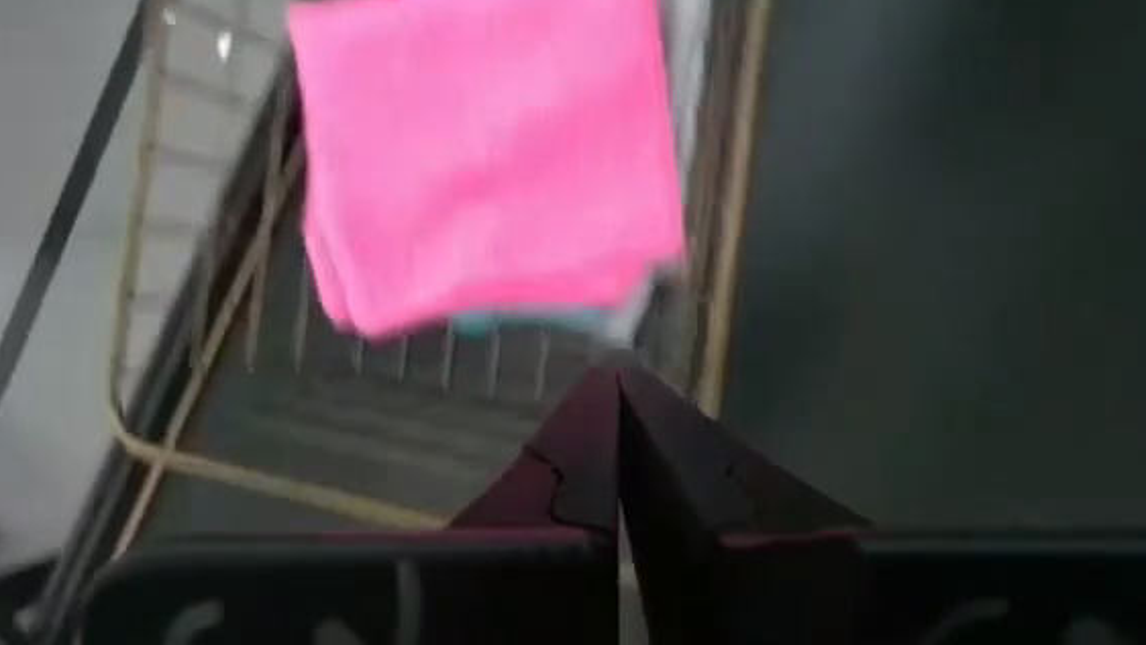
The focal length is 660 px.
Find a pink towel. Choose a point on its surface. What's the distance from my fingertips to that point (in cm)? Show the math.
Where the fingertips would meet: pixel (617, 399), depth ≈ 11.0 cm
Pink towel: pixel (494, 199), depth ≈ 27.4 cm
Forward = object depth − fingertip depth = 27.4 − 11.0 = 16.4 cm
Right of the fingertips ≈ -3.6 cm
Down from the fingertips ≈ -5.4 cm
Total distance = √(forward² + right² + down²) = √(16.4² + (-3.6)² + (-5.4)²) = 17.6 cm
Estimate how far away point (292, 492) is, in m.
0.369
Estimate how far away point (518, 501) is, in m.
0.063
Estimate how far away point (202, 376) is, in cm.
38.4
